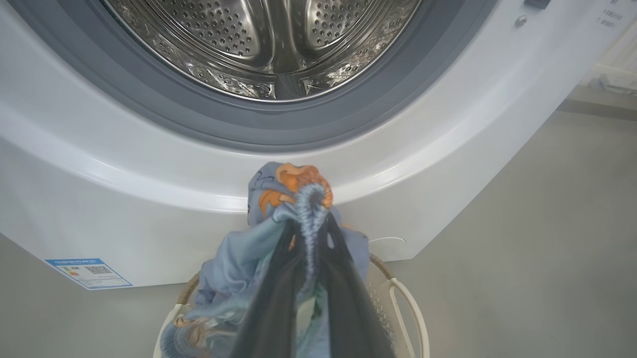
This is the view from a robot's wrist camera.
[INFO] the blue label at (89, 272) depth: 12 in
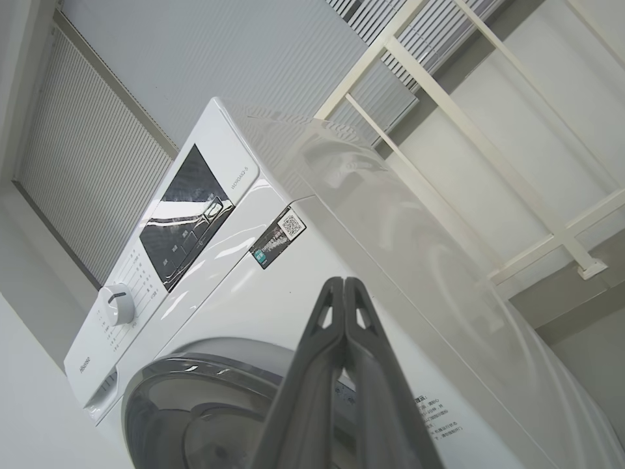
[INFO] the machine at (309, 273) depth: 11 in
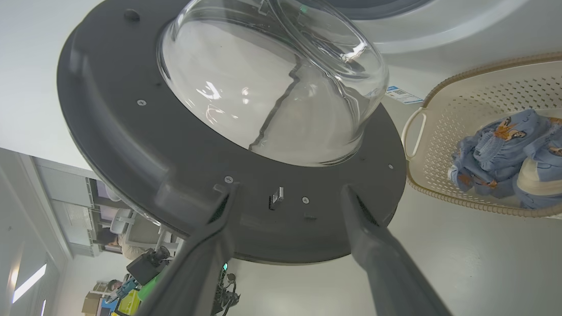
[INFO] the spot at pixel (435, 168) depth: 18 in
